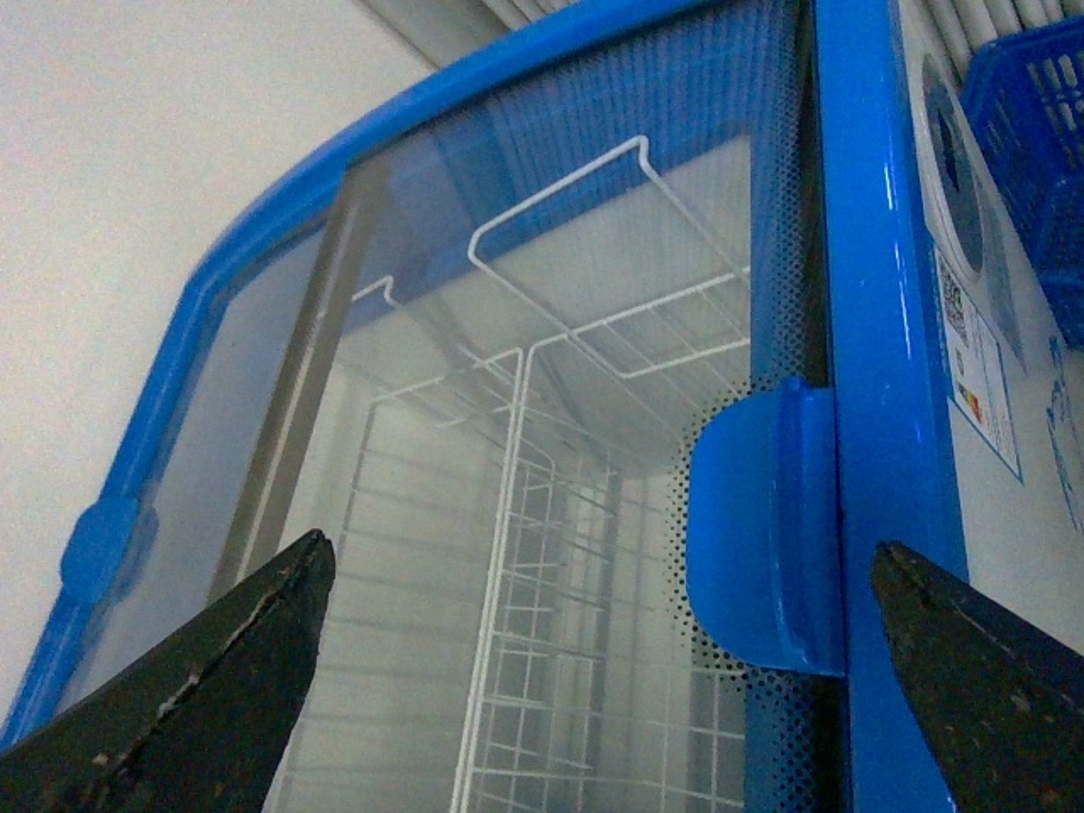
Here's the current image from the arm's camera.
gripper aperture needed for the handle in m? Number only.
=> 0.040
how long the handle in real life
Use m. Number only.
=> 0.077
Need depth of the blue plastic basket from the camera. Use m. Number only.
=> 0.804
